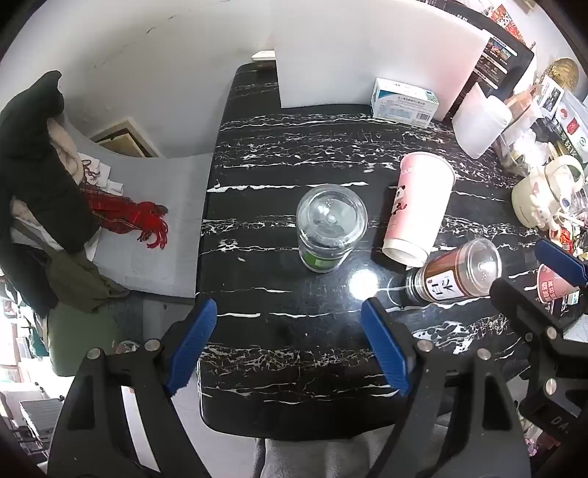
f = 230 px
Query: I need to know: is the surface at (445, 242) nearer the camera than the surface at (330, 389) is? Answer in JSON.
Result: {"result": false}
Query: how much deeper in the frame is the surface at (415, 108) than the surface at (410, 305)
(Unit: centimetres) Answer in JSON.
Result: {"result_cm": 5.0}
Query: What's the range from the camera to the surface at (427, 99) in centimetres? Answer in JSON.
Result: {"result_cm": 29.0}
